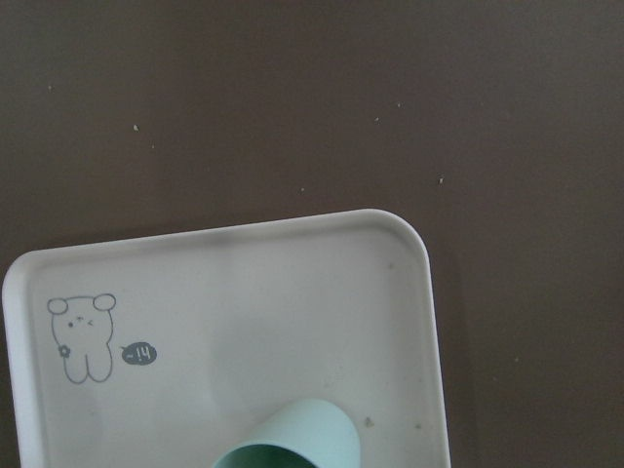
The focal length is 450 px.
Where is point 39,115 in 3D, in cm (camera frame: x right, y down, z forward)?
(-20.4, -8.7, 33.5)

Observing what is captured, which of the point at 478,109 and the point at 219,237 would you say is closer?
the point at 478,109

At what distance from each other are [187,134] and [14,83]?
154mm

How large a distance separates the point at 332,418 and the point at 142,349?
0.141 meters

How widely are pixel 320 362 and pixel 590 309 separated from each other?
0.514 ft

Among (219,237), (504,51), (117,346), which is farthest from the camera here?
(117,346)

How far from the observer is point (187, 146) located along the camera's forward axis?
305mm

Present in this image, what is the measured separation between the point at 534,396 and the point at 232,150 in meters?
0.234

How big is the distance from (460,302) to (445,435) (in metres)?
0.078

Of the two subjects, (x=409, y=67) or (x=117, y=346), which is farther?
(x=117, y=346)

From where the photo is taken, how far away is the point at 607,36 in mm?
241

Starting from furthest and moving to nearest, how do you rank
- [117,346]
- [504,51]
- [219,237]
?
[117,346], [219,237], [504,51]

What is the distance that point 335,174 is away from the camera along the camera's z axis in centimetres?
28.0

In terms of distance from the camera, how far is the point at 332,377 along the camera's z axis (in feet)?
0.922

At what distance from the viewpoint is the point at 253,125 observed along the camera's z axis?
0.961 ft

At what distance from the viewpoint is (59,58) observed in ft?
1.083

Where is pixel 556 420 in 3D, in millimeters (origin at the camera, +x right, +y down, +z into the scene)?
(136, 105, 251)

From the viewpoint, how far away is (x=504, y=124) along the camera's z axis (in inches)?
10.05

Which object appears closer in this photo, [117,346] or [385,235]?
[385,235]

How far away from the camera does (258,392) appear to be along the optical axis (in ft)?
0.963

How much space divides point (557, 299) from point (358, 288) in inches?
4.37

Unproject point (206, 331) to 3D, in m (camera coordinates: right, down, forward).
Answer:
(-0.072, 0.067, 0.302)

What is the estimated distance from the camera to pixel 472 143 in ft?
0.852
